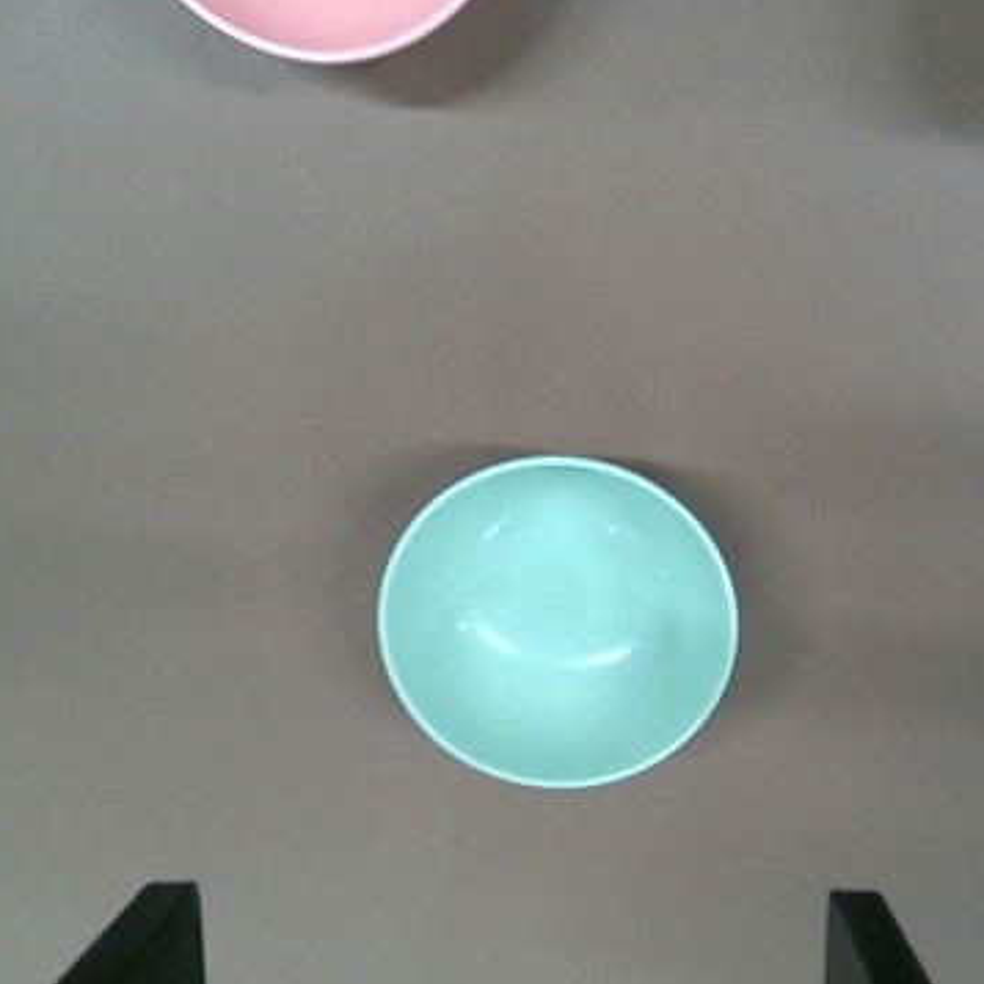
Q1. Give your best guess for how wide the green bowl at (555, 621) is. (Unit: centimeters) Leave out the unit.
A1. 14.0

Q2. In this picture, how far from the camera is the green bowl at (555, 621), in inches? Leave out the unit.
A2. 17.9

